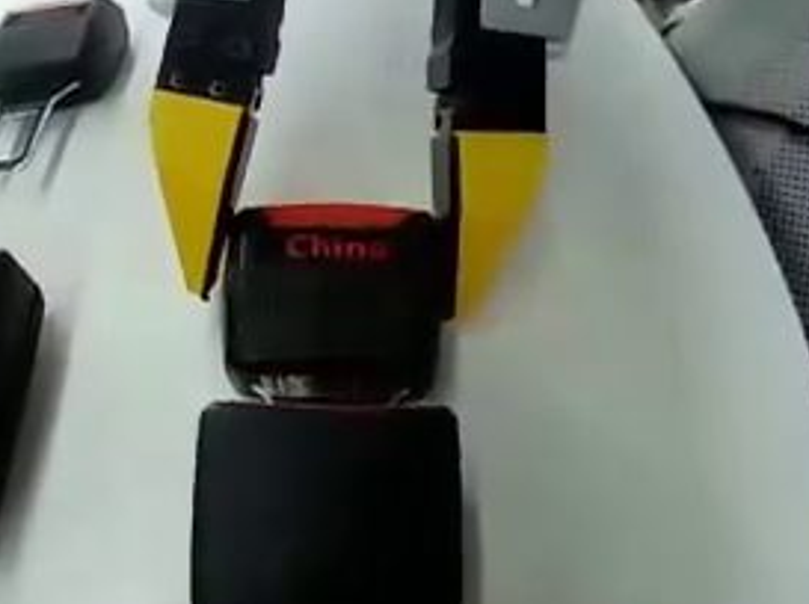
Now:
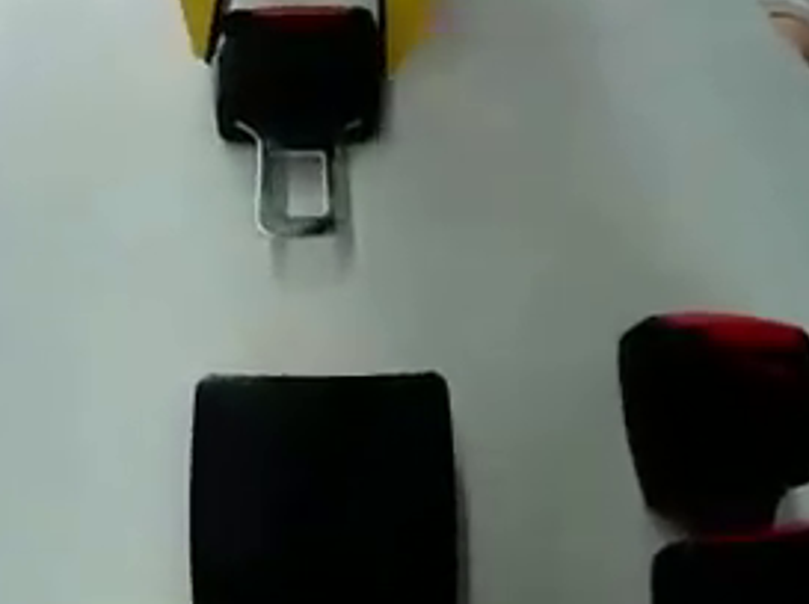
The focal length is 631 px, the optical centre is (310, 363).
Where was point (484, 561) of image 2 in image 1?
[65, 421]
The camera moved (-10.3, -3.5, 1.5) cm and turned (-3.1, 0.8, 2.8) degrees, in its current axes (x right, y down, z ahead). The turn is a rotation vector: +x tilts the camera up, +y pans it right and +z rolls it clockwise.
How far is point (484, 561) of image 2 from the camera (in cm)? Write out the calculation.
In image 1: (65, 421)
Lens distortion: too large to triangulate
Estimated depth ≈ 13.5 cm
